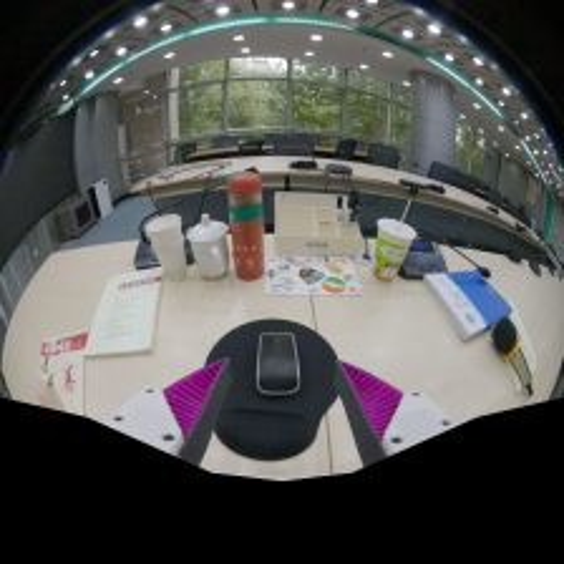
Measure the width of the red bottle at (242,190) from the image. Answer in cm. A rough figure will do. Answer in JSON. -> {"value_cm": 6}
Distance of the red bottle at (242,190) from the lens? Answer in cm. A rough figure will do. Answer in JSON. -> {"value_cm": 36}
